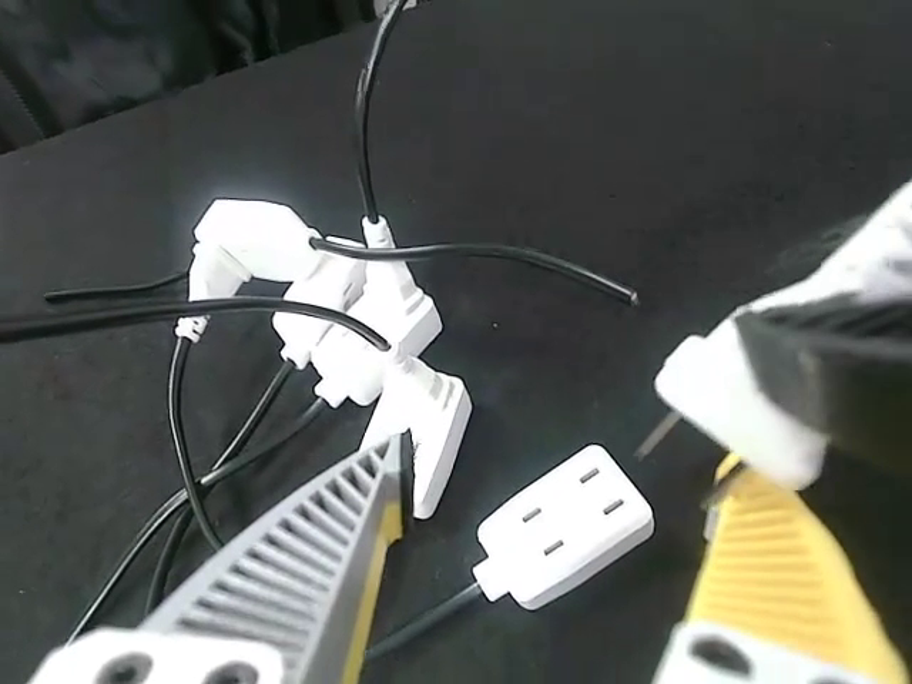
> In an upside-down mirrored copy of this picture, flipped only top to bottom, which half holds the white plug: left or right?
right
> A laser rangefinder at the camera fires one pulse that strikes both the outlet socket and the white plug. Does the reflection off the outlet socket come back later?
yes
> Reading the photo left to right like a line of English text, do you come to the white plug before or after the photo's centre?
after
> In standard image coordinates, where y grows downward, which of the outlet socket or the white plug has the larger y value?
the outlet socket
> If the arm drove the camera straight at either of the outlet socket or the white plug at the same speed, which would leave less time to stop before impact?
the white plug
